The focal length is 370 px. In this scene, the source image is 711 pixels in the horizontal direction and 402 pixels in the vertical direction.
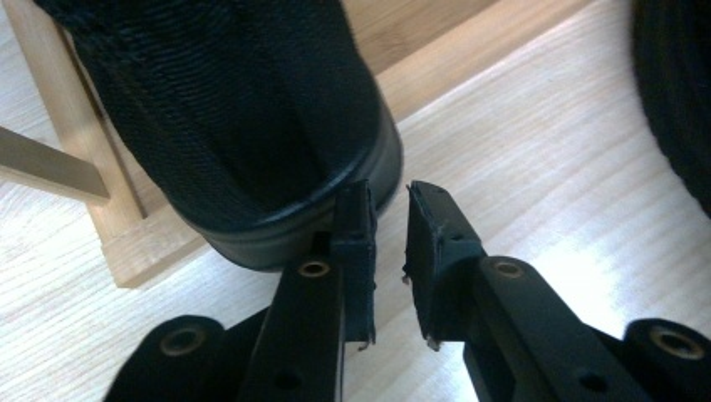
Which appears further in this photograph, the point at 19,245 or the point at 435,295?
the point at 19,245

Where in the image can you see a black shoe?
[250, 126]

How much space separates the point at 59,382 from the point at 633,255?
23.6 cm

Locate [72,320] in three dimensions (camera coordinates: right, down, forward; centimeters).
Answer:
(-12.1, 5.1, 15.5)

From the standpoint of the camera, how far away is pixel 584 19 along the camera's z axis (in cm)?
16.6

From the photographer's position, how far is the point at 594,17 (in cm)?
16.5

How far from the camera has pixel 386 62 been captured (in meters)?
0.167

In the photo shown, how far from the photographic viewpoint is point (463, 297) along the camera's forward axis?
81 mm

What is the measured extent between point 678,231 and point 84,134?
255mm

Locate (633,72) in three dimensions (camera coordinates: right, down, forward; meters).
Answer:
(0.121, -0.056, 0.157)

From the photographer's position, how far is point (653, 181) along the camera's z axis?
0.477 feet

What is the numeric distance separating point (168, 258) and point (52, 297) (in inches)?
2.29

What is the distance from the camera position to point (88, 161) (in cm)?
16.2

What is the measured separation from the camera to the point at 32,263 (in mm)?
163

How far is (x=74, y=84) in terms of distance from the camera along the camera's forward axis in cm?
17.5

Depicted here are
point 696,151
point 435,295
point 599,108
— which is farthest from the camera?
point 599,108

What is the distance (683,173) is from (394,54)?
127 millimetres

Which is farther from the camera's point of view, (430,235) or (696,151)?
(696,151)
